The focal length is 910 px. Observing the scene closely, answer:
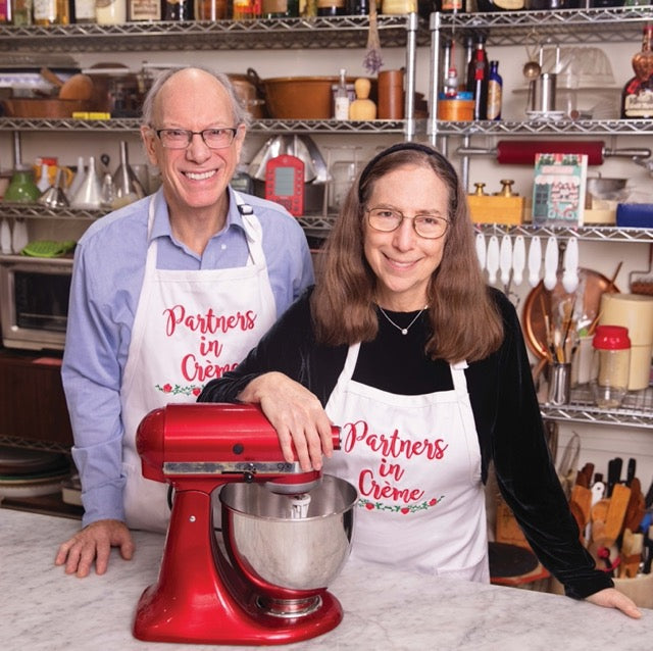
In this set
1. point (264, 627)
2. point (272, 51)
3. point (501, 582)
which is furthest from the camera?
point (272, 51)

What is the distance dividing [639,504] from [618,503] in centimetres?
6

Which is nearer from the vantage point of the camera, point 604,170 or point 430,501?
point 430,501

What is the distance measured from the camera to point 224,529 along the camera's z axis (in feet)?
4.03

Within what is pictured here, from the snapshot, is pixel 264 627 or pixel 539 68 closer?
pixel 264 627

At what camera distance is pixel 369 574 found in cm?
137

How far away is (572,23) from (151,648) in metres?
2.16

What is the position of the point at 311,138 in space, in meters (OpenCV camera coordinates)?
(-0.05, -0.64, 3.09)

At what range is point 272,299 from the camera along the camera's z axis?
186cm

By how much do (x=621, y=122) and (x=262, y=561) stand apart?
183 centimetres

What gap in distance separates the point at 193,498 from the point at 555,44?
217 cm

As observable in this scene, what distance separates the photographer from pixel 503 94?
9.53 feet

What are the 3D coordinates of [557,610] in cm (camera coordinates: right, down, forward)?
(32, 40, 127)

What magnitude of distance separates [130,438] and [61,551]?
1.42ft

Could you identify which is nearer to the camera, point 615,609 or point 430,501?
point 615,609

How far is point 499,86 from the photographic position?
269 cm

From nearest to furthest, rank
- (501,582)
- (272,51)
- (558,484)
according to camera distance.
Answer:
(558,484), (501,582), (272,51)

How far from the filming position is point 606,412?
262cm

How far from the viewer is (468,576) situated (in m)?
1.61

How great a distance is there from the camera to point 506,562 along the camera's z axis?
8.57ft

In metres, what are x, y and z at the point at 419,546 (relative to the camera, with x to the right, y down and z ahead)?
(0.16, 0.38, 1.58)

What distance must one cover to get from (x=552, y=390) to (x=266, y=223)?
1205 millimetres

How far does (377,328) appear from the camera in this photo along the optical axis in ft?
5.21
